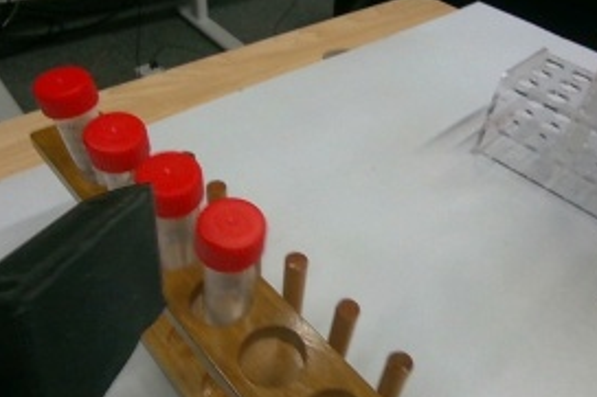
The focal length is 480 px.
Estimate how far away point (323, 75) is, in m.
0.465
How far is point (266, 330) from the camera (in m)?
0.168
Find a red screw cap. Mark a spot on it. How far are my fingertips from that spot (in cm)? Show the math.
Where the fingertips would meet: pixel (378, 218), depth: about 11.4 cm
Red screw cap: pixel (117, 141), depth: about 16.1 cm
Forward = object depth - fingertip depth = 16.1 - 11.4 = 4.7 cm
Right of the fingertips: about -8.4 cm
Down from the fingertips: about -2.3 cm
Straight-line distance = sqrt(forward^2 + right^2 + down^2) = sqrt(4.7^2 + (-8.4)^2 + (-2.3)^2) = 9.9 cm
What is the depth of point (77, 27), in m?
1.733
